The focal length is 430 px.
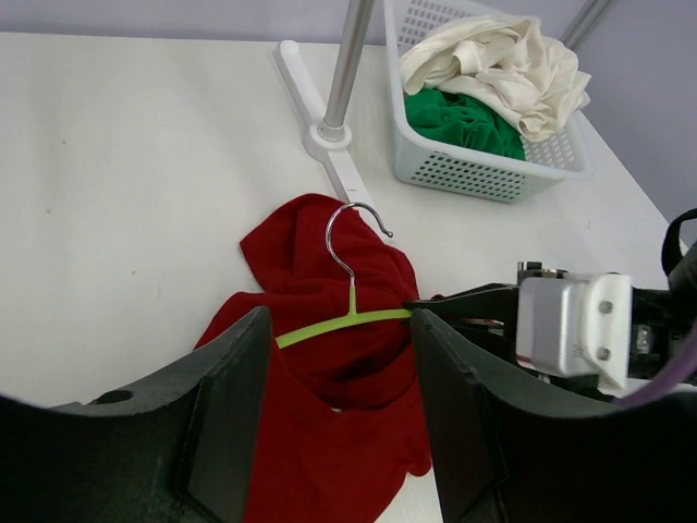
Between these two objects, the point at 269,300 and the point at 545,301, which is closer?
the point at 545,301

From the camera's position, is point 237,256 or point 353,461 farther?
point 237,256

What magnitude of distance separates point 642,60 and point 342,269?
2.488 feet

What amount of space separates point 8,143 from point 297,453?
1.419 ft

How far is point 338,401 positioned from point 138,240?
0.261 meters

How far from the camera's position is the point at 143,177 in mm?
462

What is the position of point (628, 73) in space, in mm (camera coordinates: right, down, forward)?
(516, -355, 776)

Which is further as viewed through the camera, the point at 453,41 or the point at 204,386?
the point at 453,41

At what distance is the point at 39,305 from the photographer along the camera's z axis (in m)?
0.368

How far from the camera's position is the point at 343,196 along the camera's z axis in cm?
51.2

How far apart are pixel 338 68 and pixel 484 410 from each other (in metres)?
0.450

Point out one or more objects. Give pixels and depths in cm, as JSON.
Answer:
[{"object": "metal hook", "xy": [329, 229], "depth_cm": 39.3}, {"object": "shirt", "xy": [327, 437], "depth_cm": 32.3}]

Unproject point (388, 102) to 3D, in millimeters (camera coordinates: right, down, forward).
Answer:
(58, -247, 643)

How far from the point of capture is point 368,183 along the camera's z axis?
54.8 centimetres

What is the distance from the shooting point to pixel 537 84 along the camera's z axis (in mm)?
562

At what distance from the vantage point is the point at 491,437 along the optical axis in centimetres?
7.2

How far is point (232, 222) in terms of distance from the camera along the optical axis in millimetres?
463

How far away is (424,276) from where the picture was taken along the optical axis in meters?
0.498
